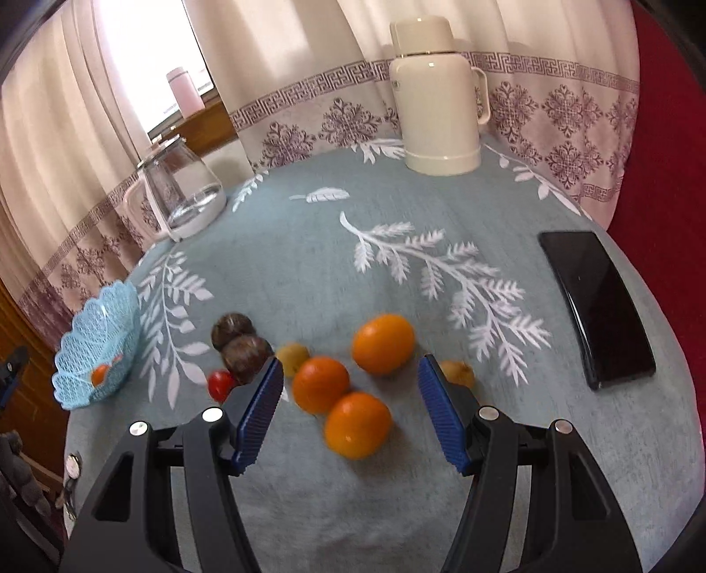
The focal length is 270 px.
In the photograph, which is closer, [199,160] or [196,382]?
[196,382]

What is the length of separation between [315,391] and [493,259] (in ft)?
0.628

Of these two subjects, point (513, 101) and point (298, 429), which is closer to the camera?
point (298, 429)

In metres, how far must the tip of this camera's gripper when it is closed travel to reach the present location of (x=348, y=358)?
0.075

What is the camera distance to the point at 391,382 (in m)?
0.180

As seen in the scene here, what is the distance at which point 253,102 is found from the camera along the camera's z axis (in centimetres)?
46.2

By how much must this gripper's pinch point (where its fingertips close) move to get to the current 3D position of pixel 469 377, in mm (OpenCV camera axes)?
(71, 17, 20)

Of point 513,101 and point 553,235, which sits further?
point 513,101

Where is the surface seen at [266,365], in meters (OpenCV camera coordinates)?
(-0.035, 0.031, 0.105)

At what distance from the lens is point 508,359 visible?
16.3 centimetres

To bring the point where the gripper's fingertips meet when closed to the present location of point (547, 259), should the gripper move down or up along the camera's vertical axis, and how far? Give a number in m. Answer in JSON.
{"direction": "up", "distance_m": 0.066}

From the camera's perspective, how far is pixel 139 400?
220 mm

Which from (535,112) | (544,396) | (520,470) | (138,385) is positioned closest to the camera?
(520,470)

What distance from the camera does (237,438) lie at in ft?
0.211

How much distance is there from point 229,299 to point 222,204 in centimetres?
30.4

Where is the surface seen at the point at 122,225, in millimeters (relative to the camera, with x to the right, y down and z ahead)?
(-735, -211, 624)

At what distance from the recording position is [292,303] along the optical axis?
259 millimetres

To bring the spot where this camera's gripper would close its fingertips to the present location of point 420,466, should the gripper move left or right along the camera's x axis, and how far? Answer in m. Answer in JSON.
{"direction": "right", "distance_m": 0.041}

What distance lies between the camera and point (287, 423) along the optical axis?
177 millimetres

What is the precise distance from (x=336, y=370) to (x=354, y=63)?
1.869 feet

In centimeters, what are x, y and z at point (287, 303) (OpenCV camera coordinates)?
(-6.2, 1.2, 26.2)

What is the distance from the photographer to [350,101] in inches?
19.00

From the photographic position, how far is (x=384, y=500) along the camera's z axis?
12.4 centimetres

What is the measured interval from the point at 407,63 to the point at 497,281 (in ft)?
0.989

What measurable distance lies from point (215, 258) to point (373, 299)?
258 millimetres

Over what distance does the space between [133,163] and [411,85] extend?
0.715 metres

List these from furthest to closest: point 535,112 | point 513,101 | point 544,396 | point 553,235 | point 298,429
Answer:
point 535,112, point 513,101, point 553,235, point 298,429, point 544,396
